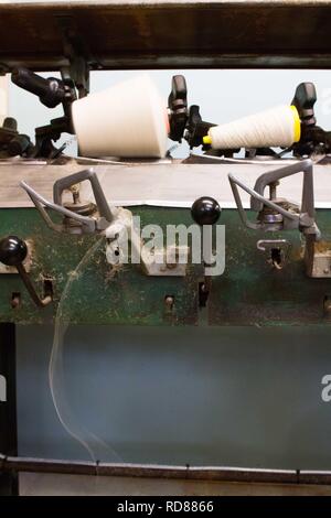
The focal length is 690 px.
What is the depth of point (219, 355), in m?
1.702
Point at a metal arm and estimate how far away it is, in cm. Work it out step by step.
Location: (275, 206)
Endpoints: (233, 193), (313, 204)
Span in pixels = √((313 - 233)² + (204 - 193)²) = 81 px
Actual span ≈ 12.1 cm
Distance from the camera = focal length × actual span / span in pixels = 690 × 12.1 / 81 = 103.1 cm
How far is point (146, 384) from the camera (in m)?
1.731
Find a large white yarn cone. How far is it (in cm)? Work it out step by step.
Location: (123, 121)
Endpoints: (74, 127), (167, 115)
Span in pixels = √((167 - 74)² + (127 - 115)²) = 94 px
Actual span ≈ 17.1 cm
Distance from the camera = focal length × actual span / span in pixels = 690 × 17.1 / 94 = 125.5 cm
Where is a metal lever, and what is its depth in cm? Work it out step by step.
Location: (71, 214)
Endpoints: (20, 184), (111, 213)
Span in pixels = √((111 - 20)² + (213 - 184)²) = 96 px
Actual span ≈ 14.4 cm
Distance from the camera = focal length × actual span / span in pixels = 690 × 14.4 / 96 = 103.5 cm
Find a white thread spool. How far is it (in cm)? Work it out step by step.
Location: (258, 130)
Endpoints: (203, 140), (299, 122)
Span in pixels = √((299 - 203)² + (140 - 122)²) = 98 px
Actual span ≈ 18.0 cm
Distance from the camera = focal length × actual span / span in pixels = 690 × 18.0 / 98 = 126.7 cm
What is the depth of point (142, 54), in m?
1.615
